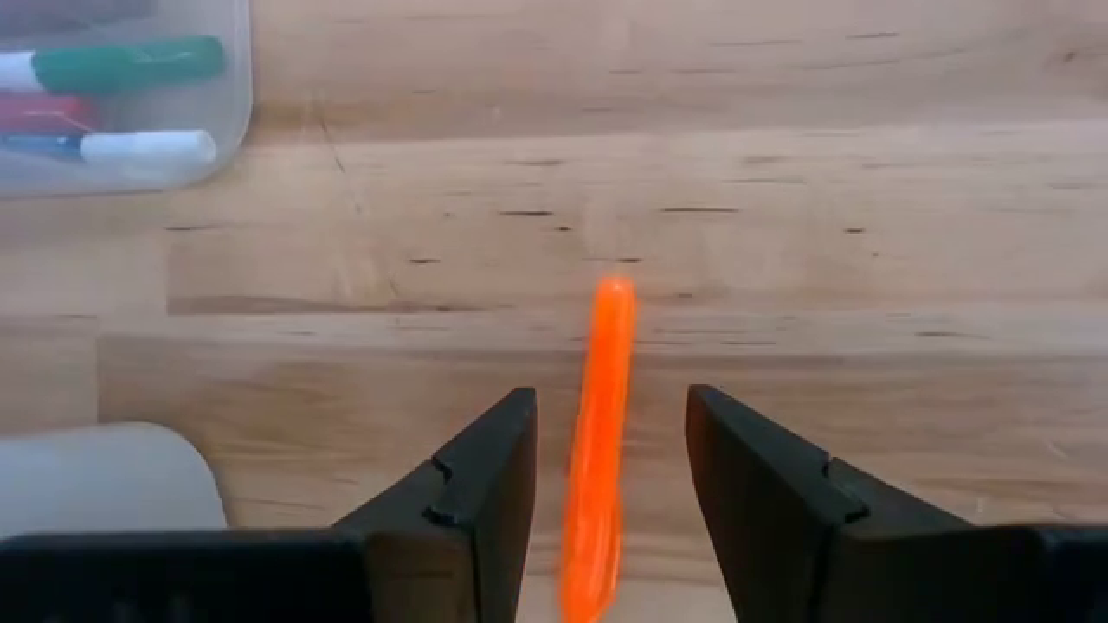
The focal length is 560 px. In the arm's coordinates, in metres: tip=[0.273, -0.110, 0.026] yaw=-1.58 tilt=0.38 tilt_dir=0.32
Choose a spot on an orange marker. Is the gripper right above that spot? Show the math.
Orange marker: at (599, 442)
Going straight down, the gripper lands at: (624, 385)
Gap right in the image ≈ -0.007 m
Gap up in the image ≈ -0.014 m
Image right, in the arm's axes = (cos(yaw), sin(yaw)) = (cos(-1.58), sin(-1.58)) = (-0.009, -1.000)
Image up, in the arm's axes = (-sin(yaw), cos(yaw)) = (1.000, -0.009)
Move = gap right * image right + gap up * image up = -0.007 * (-0.009, -1.000) + (-0.014) * (1.000, -0.009) = (-0.014, 0.007) m
Target = tip + move = (0.273, -0.110) + (-0.014, 0.007) = (0.259, -0.103) m
Length of the move = sqrt((-0.014)^2 + 0.007^2) = 0.016 m
Lined up (within 0.02 m)? 0.016 < 0.02, so yes
